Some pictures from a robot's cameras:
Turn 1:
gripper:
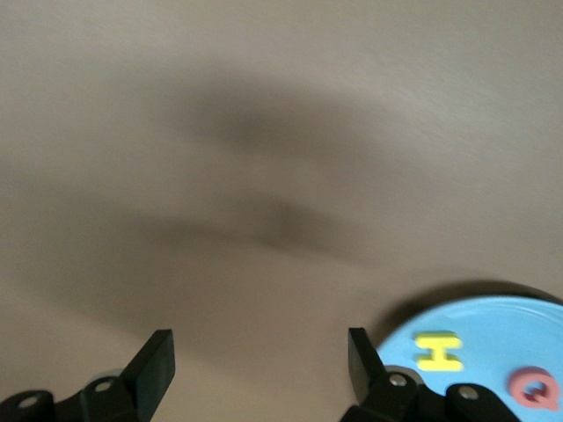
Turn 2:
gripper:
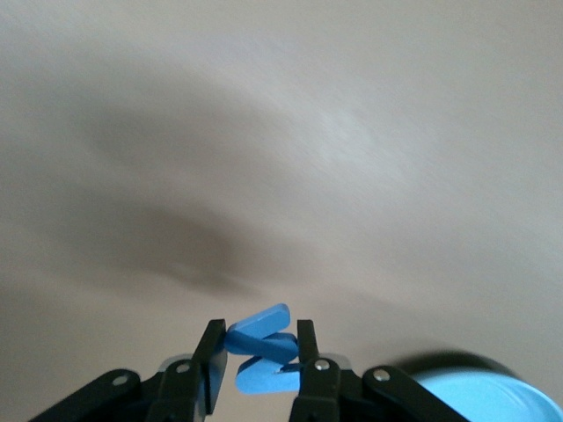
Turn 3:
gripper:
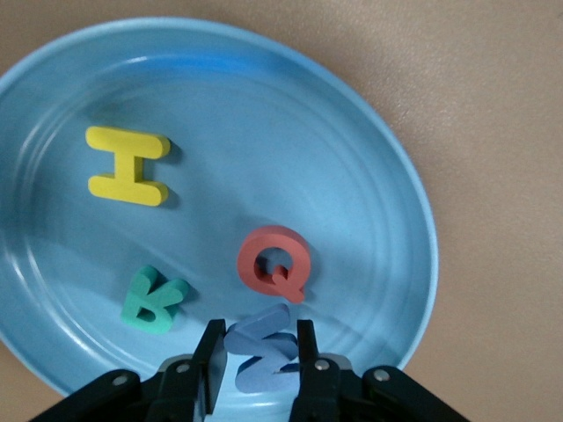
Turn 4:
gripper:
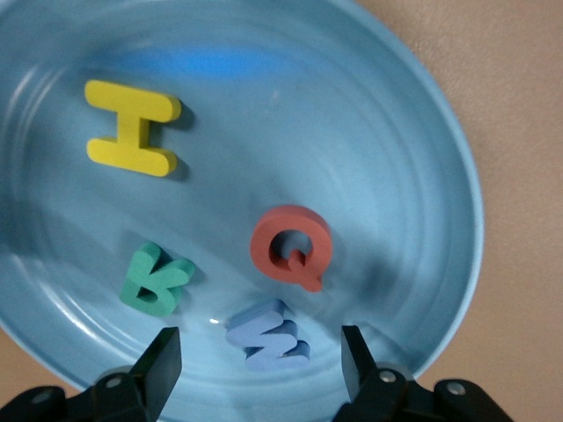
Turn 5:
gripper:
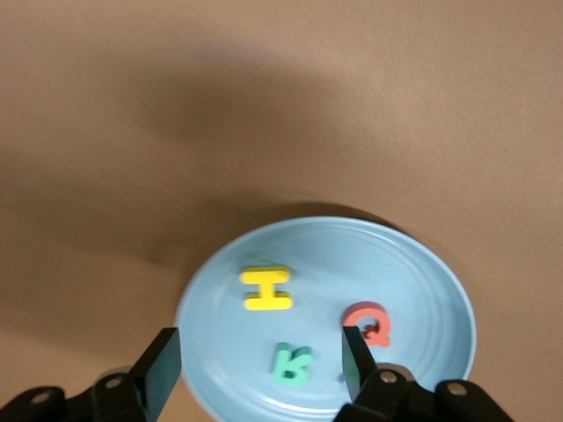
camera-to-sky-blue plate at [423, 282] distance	9 inches
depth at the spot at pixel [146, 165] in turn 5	8 inches
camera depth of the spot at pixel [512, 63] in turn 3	5 inches
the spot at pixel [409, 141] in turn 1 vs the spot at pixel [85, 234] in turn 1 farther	the spot at pixel [85, 234] in turn 1
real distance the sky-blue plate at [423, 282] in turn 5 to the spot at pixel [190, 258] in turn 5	6 inches
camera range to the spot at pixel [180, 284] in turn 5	10 inches
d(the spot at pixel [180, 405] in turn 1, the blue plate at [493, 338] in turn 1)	12 inches
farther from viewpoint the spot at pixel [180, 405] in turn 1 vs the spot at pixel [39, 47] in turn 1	the spot at pixel [180, 405] in turn 1
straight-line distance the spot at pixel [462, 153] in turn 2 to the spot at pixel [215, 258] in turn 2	7 inches
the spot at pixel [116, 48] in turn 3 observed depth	4 inches
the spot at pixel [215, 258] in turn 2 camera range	9 inches
